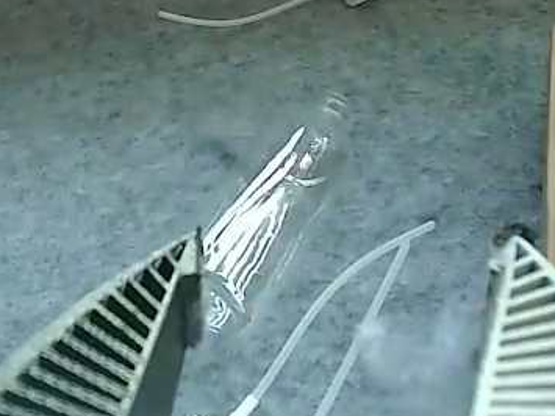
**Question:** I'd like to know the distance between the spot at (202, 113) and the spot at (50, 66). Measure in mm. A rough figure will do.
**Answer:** 105 mm.

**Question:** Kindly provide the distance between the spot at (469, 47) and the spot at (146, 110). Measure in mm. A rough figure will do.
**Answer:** 162 mm.

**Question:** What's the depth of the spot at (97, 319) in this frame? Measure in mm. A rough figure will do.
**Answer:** 102 mm.

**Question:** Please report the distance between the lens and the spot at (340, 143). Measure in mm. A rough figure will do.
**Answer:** 316 mm.

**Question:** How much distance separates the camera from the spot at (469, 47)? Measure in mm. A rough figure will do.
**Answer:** 347 mm.

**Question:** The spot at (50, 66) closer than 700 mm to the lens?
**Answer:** Yes.

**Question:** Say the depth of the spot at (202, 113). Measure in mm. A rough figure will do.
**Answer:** 340 mm.

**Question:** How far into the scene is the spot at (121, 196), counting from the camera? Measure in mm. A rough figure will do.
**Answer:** 312 mm.

